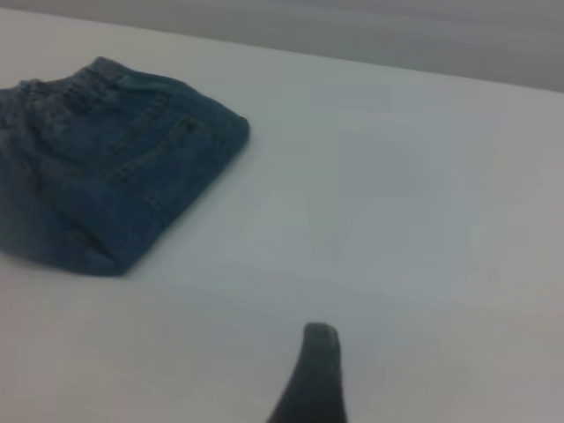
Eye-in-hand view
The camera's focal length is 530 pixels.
In camera coordinates, the pants @ (107,175) has a depth of 54.3 centimetres.
Seen from the camera, the point at (341,242) lies at a depth of 54.1 centimetres.
In the real scene, the point at (137,333) and the pants @ (107,175) are separated by 16.7 centimetres, point to point.
The point at (256,31) has a depth from the camera of 82.3 centimetres.
Looking through the camera, the point at (170,263) is about 52.2 centimetres away.
Along the camera's viewing axis, the point at (472,204) is 57.5 centimetres out.
